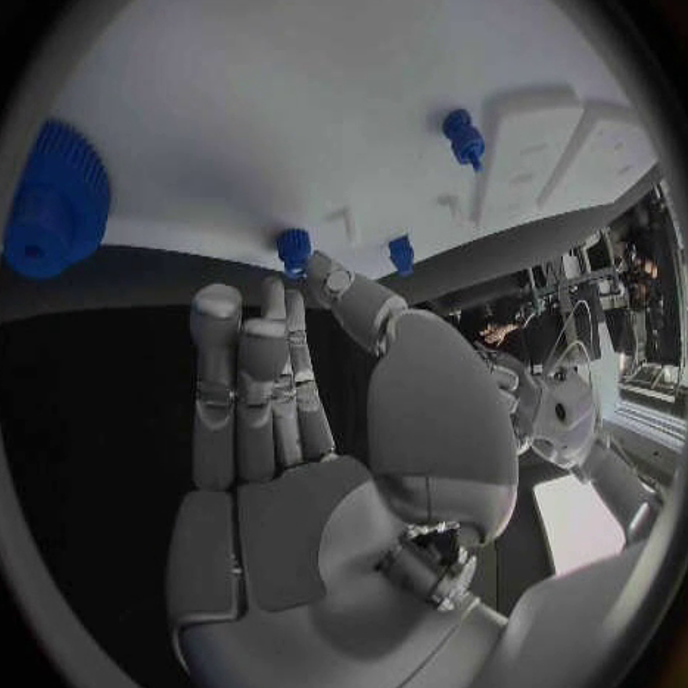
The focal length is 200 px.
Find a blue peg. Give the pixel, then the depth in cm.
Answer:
(296,249), 11.4 cm

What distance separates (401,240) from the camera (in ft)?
0.52

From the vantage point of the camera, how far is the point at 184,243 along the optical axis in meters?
0.09

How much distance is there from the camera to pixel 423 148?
7.2cm

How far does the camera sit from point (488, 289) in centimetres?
111.0

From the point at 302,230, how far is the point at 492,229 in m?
0.20

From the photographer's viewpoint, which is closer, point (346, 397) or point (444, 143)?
point (444, 143)

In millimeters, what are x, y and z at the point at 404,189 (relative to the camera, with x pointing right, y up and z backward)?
(36, 73, -101)

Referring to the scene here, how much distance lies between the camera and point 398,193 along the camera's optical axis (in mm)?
104

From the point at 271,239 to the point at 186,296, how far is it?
0.378 feet

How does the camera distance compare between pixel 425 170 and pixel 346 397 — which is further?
pixel 346 397

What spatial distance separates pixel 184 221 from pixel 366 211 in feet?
0.34

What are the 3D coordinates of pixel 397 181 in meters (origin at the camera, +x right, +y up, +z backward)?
(0.030, 0.072, -0.094)

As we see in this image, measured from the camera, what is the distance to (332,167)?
3.04 inches

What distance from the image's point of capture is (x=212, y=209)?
0.07 metres

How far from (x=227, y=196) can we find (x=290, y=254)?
48 millimetres

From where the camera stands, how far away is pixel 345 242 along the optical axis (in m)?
0.15

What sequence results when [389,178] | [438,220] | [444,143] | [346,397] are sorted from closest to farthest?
[444,143] → [389,178] → [438,220] → [346,397]
